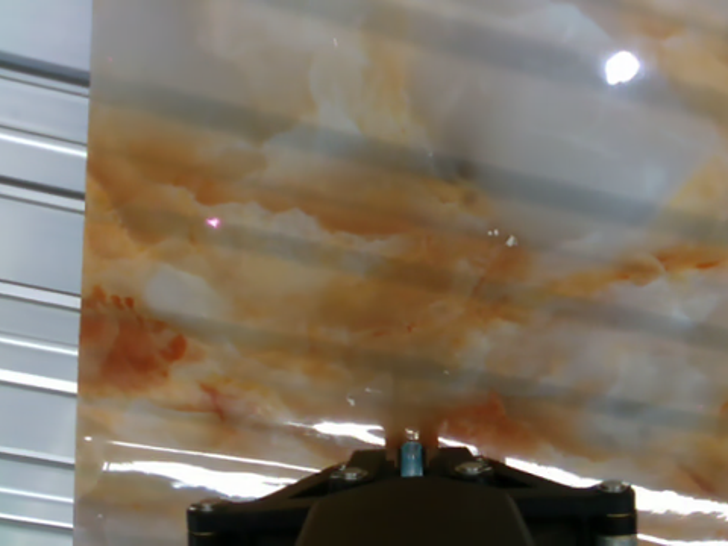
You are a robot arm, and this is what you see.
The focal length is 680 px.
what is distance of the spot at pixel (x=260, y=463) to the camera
That's 0.286 m.
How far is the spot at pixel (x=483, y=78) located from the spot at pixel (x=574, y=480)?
Best guess: 0.176 m.
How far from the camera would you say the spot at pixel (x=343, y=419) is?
Close to 0.274 m.
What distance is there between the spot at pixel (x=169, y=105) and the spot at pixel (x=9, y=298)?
Approximately 0.096 m.
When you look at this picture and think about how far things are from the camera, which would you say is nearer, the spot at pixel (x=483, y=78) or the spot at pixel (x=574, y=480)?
Pretty sure it's the spot at pixel (x=483, y=78).
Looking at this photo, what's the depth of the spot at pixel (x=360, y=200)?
Estimated at 0.228 m.
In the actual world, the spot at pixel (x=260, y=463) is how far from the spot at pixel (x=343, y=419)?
The distance is about 0.042 m.
